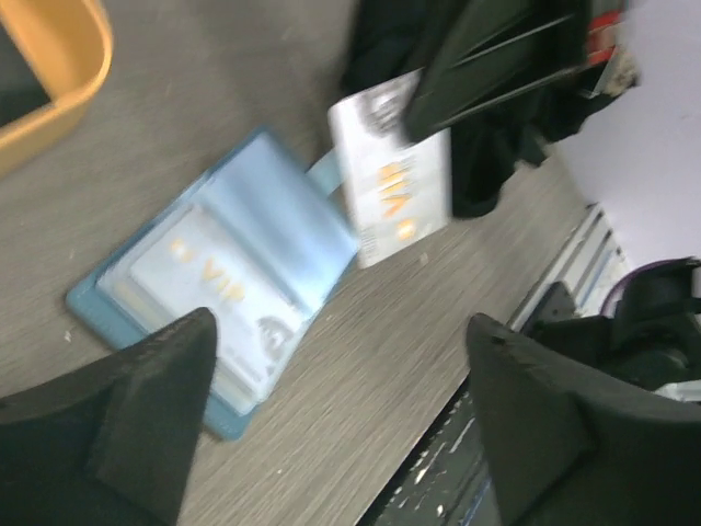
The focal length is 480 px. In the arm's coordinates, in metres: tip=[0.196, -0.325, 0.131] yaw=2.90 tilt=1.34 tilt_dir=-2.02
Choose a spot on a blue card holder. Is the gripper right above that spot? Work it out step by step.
Blue card holder: pixel (88, 301)
Going straight down, the gripper lands at: (188, 371)
Gap right in the picture ≈ -0.052 m
Gap up in the picture ≈ 0.023 m
Picture right, in the arm's axes = (cos(yaw), sin(yaw)) = (cos(2.90), sin(2.90)) = (-0.971, 0.239)
Picture up, in the arm's axes = (-sin(yaw), cos(yaw)) = (-0.239, -0.971)
Move = gap right * picture right + gap up * picture up = -0.052 * (-0.971, 0.239) + 0.023 * (-0.239, -0.971) = (0.045, -0.035) m
New position = tip + move = (0.196, -0.325) + (0.045, -0.035) = (0.241, -0.360) m
Distance to move = sqrt(0.045^2 + (-0.035)^2) = 0.057 m
Lined up (within 0.02 m)? 0.057 >= 0.02, so no
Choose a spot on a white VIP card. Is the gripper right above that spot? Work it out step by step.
White VIP card: pixel (394, 170)
Going straight down, the gripper lands at: (188, 371)
Gap right in the picture ≈ 0.043 m
Gap up in the picture ≈ 0.082 m
Picture right, in the arm's axes = (cos(yaw), sin(yaw)) = (cos(2.90), sin(2.90)) = (-0.971, 0.239)
Picture up, in the arm's axes = (-sin(yaw), cos(yaw)) = (-0.239, -0.971)
Move = gap right * picture right + gap up * picture up = 0.043 * (-0.971, 0.239) + 0.082 * (-0.239, -0.971) = (-0.061, -0.069) m
New position = tip + move = (0.196, -0.325) + (-0.061, -0.069) = (0.135, -0.394) m
Distance to move = sqrt((-0.061)^2 + (-0.069)^2) = 0.092 m
Lined up (within 0.02 m)? 0.092 >= 0.02, so no
